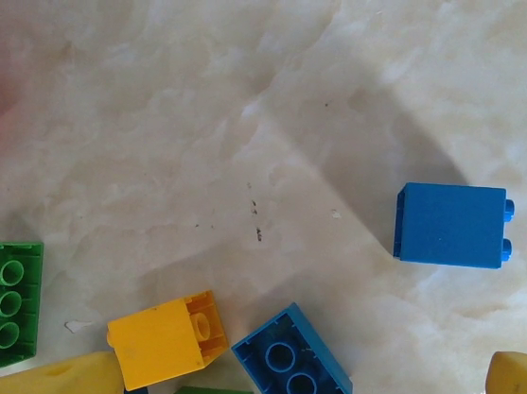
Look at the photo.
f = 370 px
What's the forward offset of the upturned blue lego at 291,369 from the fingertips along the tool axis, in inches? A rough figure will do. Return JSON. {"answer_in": 2}
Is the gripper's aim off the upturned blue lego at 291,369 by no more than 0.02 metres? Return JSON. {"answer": false}
